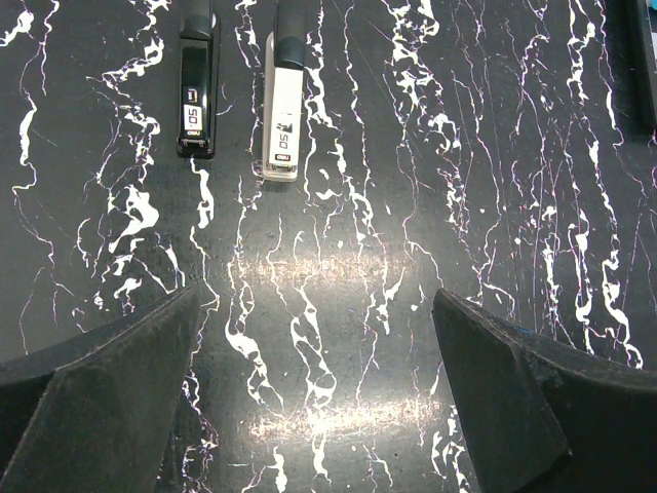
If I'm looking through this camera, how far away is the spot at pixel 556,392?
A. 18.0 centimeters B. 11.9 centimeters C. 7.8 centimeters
C
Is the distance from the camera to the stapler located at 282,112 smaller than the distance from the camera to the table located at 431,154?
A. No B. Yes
B
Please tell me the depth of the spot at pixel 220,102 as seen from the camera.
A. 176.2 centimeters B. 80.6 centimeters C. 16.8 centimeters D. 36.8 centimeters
D
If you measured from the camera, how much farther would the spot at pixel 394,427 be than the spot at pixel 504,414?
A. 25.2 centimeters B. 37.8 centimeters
A
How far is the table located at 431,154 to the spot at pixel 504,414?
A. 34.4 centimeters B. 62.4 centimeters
A
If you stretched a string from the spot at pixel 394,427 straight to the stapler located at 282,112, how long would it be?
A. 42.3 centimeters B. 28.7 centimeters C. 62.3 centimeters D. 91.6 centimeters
B
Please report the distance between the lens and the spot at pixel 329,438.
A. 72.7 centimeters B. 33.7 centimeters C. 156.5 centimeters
B
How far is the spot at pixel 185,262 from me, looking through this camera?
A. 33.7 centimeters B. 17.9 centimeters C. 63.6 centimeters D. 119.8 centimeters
A
